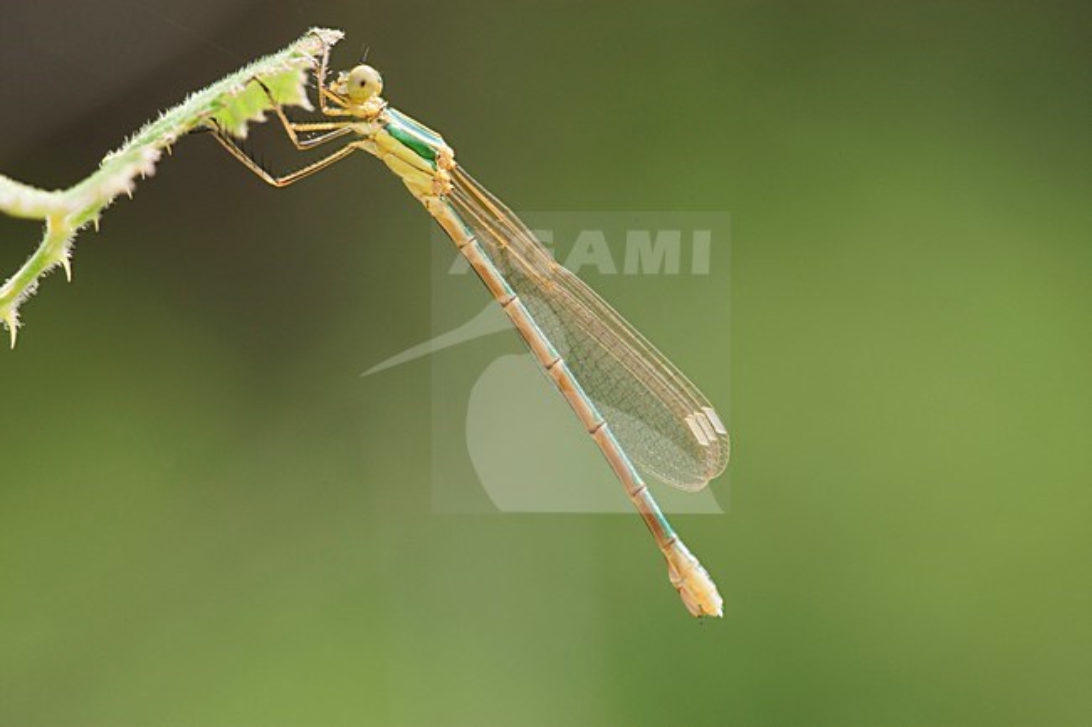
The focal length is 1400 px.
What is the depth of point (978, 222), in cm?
10.0
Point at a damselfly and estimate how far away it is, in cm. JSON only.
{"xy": [540, 309], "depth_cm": 8.1}
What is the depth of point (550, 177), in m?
0.100
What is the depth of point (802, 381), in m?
0.102
